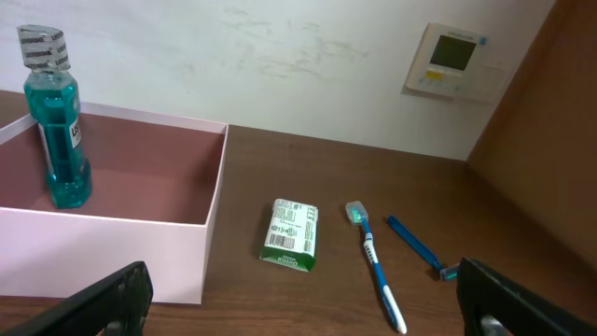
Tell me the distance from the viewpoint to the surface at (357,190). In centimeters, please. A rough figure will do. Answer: 50 centimeters
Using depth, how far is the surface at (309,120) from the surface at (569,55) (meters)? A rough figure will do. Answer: 0.48 meters
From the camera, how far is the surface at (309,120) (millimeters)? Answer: 632 millimeters
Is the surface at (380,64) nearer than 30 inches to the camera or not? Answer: yes
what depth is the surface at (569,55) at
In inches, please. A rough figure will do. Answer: 21 inches
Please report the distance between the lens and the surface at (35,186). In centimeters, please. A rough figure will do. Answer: 32 centimeters
